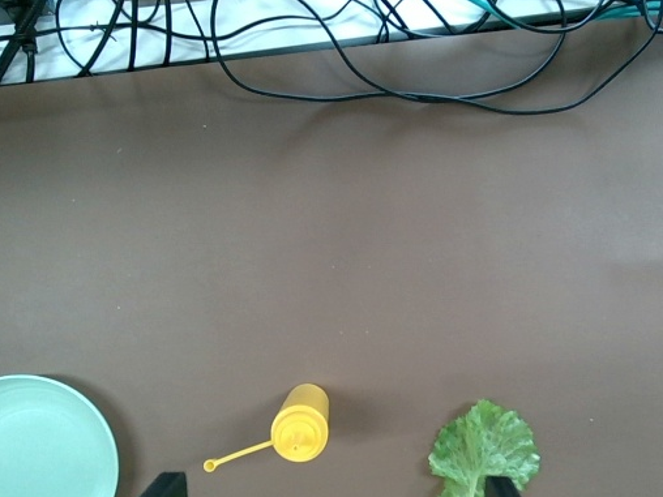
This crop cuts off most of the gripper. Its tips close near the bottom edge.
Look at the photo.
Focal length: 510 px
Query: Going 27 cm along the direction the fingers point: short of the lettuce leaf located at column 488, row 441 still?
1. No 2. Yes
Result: 2
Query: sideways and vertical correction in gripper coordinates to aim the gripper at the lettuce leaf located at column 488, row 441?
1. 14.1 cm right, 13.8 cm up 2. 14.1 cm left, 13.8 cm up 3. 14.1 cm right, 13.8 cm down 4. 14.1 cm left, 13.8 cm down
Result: 3
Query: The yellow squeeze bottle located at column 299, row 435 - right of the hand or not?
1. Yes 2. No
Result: 2
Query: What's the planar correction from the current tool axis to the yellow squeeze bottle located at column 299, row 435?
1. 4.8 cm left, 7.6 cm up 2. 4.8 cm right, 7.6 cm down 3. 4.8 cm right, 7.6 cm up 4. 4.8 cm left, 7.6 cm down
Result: 4
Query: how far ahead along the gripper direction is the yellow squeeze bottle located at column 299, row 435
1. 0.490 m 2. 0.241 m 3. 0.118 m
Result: 2
